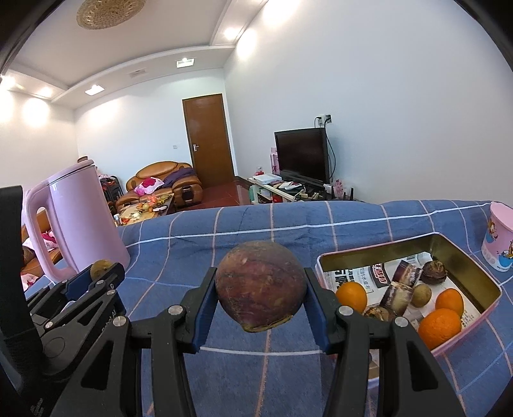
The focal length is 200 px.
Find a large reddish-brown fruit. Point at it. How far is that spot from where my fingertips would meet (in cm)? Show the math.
Where the fingertips would meet: pixel (260, 275), depth: about 12.9 cm
Large reddish-brown fruit: pixel (260, 287), depth: about 8.5 cm
Forward = object depth - fingertip depth = 8.5 - 12.9 = -4.4 cm
Right of the fingertips: about 0.0 cm
Down from the fingertips: about -0.7 cm
Straight-line distance = sqrt(forward^2 + right^2 + down^2) = sqrt((-4.4)^2 + 0.0^2 + (-0.7)^2) = 4.5 cm
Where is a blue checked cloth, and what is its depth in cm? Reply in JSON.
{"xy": [243, 224], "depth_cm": 30.3}
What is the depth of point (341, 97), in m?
1.185
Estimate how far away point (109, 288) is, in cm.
11.4
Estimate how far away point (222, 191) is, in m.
3.774
